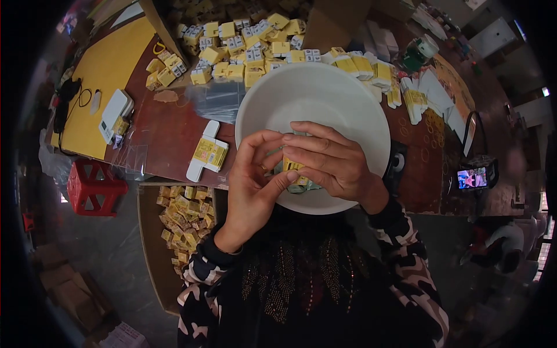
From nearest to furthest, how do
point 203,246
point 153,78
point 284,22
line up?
point 203,246
point 284,22
point 153,78

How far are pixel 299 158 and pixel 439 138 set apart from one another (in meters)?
0.616

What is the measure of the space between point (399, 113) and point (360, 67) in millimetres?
205

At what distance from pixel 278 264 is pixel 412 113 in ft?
1.847

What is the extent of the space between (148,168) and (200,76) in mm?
291

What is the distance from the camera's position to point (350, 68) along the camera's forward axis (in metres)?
0.380

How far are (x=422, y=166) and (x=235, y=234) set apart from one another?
1.909 ft

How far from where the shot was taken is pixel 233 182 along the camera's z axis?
0.676ft

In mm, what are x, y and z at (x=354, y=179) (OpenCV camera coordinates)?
(82, 7, 206)

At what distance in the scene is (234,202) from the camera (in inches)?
8.21

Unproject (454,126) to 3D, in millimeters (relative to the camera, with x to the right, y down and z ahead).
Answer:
(657, -186, 450)

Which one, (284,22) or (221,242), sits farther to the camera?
(284,22)

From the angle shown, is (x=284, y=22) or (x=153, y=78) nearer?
(x=284, y=22)

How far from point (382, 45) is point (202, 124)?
606mm

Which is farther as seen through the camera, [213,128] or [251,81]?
[213,128]

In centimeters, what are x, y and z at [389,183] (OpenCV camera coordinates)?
(25.9, 2.5, 40.0)

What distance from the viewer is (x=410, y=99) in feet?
1.419

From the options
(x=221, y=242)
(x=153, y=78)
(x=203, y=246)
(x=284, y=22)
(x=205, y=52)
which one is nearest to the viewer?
(x=221, y=242)

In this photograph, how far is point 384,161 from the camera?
343 mm

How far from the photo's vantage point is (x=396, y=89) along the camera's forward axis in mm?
423

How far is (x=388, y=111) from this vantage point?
1.517ft

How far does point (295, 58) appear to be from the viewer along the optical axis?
0.352 m

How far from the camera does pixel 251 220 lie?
0.210 m
